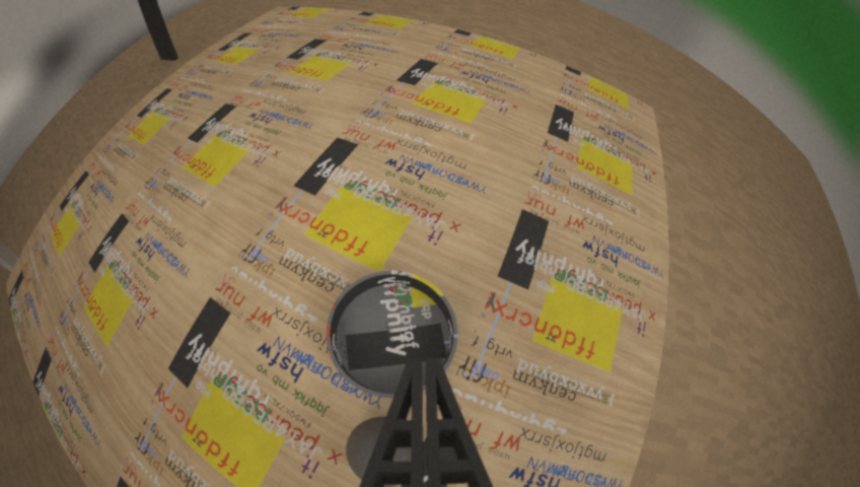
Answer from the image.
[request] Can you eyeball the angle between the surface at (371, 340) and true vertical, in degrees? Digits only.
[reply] 90
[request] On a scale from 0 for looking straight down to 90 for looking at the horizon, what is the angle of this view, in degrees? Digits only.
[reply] 30
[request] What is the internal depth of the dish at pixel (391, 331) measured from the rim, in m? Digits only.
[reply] 0.016
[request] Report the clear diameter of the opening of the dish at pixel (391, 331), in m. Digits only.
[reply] 0.077
